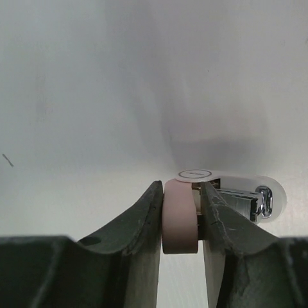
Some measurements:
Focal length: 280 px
From the fingertips, the distance to the small pinkish stapler at (179, 221) comes to 1.5 inches.
